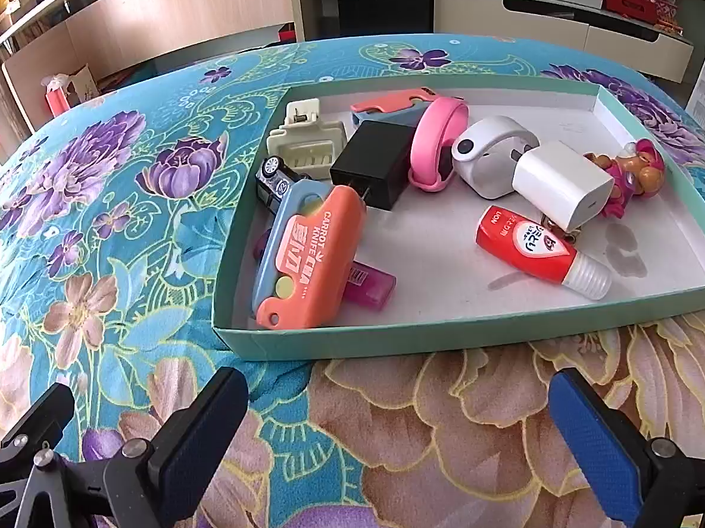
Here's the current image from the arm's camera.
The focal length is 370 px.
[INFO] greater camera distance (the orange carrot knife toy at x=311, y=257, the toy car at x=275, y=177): toy car
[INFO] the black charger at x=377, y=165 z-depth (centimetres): 20.1
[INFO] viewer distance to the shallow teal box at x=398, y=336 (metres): 0.144
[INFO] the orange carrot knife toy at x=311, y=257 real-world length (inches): 2.6
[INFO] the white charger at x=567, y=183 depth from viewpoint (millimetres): 164
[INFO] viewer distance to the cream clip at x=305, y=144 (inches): 8.7
